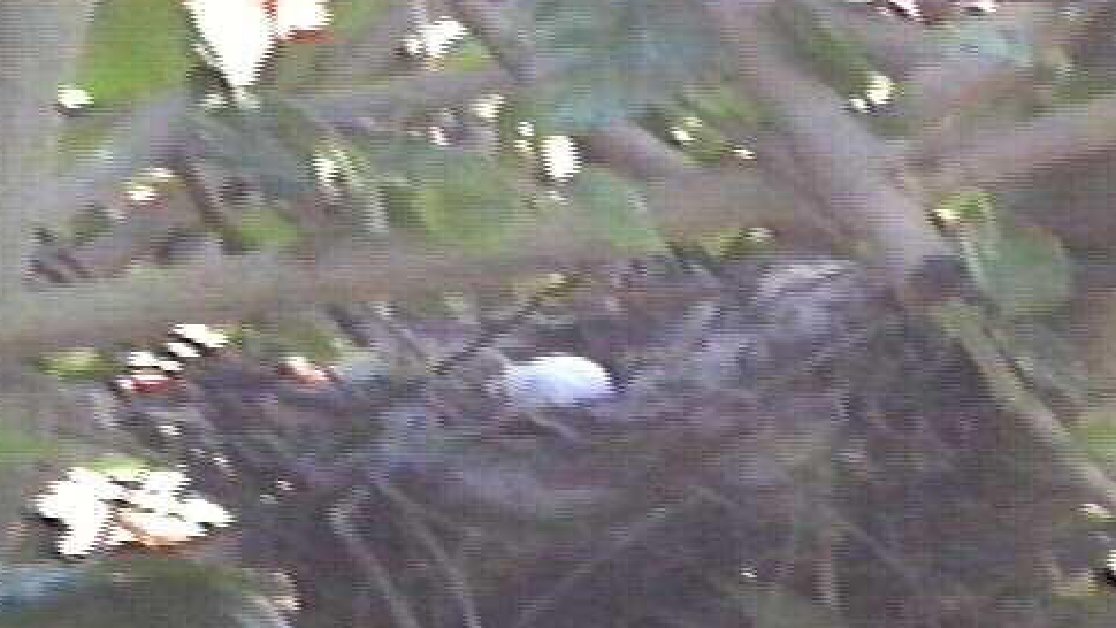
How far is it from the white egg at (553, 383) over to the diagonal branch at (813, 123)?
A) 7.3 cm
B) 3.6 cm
A
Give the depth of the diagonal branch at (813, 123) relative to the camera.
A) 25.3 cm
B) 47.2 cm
B
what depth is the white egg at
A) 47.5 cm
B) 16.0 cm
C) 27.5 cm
A
